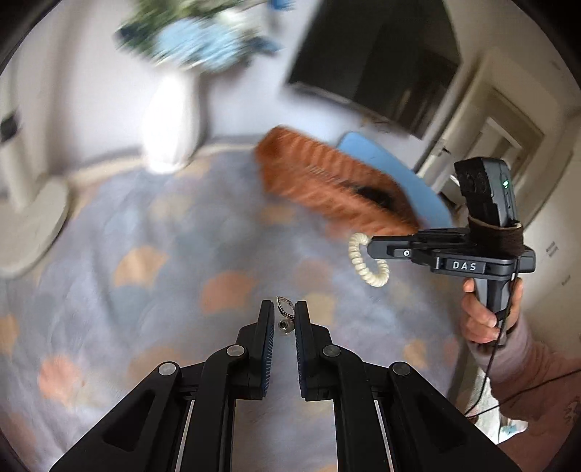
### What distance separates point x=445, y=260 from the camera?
about 0.150 m

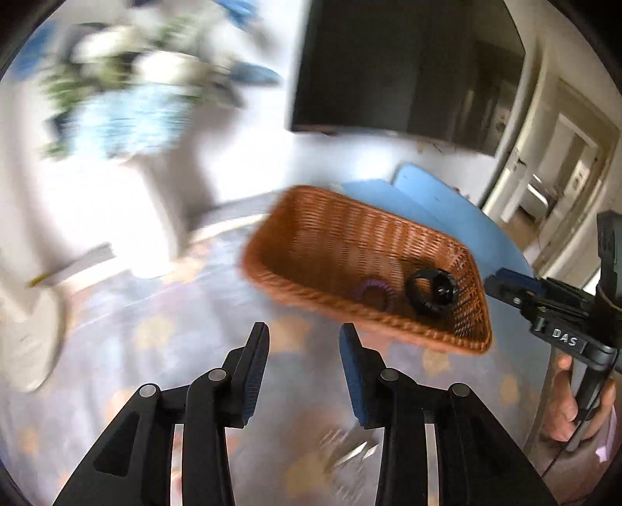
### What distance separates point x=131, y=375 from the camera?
about 0.177 m

